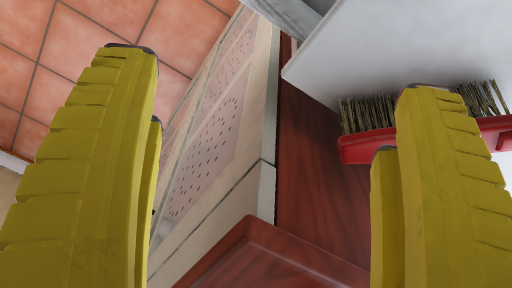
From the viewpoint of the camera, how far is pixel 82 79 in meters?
0.109

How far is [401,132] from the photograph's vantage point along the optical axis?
12.3 centimetres

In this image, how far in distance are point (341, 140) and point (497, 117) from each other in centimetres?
13.5

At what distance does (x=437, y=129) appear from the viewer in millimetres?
111

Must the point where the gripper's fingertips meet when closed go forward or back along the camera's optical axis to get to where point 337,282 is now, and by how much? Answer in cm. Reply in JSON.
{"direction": "forward", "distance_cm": 11.3}

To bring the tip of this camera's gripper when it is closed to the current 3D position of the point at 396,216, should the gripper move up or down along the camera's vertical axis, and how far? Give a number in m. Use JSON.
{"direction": "down", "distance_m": 0.035}

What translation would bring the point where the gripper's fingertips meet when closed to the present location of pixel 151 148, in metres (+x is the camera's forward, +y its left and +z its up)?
(-0.010, 0.046, -0.012)

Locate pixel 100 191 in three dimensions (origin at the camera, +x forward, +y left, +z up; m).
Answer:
(0.078, 0.033, -0.010)

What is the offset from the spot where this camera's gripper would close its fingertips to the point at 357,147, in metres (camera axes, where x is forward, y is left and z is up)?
(0.193, -0.087, -0.014)

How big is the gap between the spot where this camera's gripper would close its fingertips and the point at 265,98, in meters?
0.281

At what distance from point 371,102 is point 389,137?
5.1 cm

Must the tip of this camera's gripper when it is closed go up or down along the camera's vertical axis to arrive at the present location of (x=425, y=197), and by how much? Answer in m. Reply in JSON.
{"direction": "down", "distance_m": 0.024}

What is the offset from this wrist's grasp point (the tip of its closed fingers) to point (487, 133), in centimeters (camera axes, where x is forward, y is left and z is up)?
(17.1, -19.5, -0.2)

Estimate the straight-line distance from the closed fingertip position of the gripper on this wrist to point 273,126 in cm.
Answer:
24.5

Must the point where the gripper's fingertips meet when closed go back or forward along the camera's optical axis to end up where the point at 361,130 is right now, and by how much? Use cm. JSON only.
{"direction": "forward", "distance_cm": 20.5}

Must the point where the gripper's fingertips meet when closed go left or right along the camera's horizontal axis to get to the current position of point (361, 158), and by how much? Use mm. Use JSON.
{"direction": "right", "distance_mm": 93}

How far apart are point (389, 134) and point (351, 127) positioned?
5.4 cm

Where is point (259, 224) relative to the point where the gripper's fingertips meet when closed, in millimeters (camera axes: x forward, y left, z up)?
(103, 5, -66)

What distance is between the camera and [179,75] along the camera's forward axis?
61.67 inches

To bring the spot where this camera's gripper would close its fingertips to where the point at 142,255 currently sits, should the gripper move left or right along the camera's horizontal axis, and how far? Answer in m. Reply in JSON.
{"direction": "left", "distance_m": 0.039}
